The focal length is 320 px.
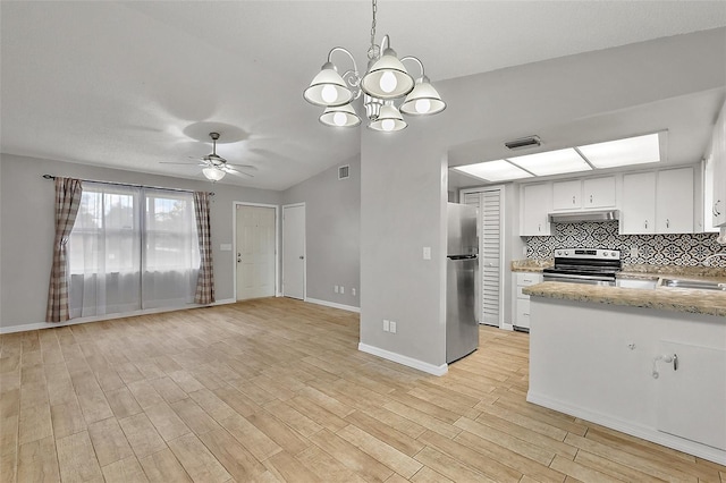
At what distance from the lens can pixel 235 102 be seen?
3.59 m

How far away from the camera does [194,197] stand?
19.7 feet

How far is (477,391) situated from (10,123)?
570cm

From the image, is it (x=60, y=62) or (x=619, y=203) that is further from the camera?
(x=619, y=203)

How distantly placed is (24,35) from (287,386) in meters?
3.48

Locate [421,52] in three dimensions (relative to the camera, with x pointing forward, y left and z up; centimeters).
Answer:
(251, -46, 148)

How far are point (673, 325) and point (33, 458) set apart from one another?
3.98 m

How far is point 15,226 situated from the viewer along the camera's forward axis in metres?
4.44

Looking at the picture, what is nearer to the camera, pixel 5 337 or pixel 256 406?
pixel 256 406

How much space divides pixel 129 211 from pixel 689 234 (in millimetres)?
7902

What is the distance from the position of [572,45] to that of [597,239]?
312 cm

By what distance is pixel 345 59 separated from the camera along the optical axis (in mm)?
2756

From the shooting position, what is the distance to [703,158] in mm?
3322

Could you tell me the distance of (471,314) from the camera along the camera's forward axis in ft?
11.9

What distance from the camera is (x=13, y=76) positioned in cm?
287

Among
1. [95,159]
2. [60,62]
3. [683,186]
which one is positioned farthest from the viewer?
[95,159]

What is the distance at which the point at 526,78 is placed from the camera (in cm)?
251

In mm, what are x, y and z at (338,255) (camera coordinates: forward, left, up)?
(6164, 471, -274)

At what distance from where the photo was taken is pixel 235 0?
2.09 meters

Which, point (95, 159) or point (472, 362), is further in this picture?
point (95, 159)

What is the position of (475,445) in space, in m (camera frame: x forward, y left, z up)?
(2.02, -0.71, -1.29)

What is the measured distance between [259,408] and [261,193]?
5393mm

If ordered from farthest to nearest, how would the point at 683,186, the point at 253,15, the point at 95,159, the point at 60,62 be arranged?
the point at 95,159
the point at 683,186
the point at 60,62
the point at 253,15
